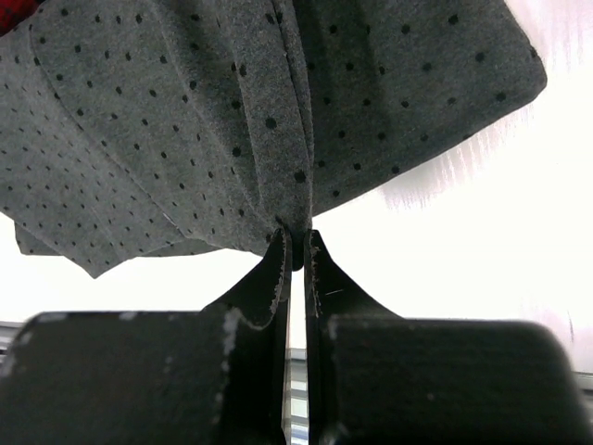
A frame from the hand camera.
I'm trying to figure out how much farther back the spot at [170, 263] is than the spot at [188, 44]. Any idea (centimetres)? 15.9cm
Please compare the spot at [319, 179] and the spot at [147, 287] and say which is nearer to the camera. The spot at [319, 179]
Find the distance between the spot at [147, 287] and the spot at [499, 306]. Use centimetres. 32.3cm
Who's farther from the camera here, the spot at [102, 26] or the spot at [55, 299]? The spot at [55, 299]
